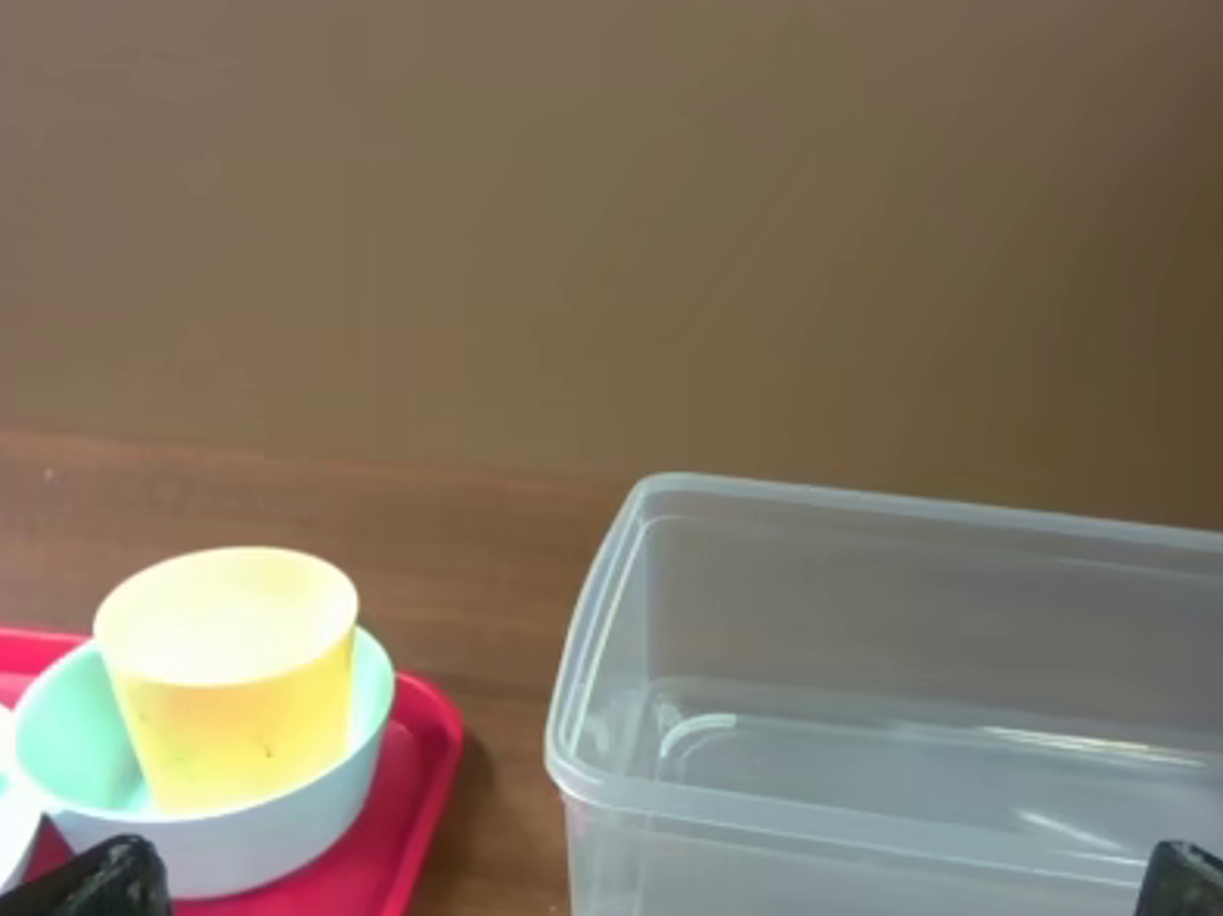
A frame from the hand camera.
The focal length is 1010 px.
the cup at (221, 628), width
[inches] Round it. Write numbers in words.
Three inches
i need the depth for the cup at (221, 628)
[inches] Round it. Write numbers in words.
Twelve inches
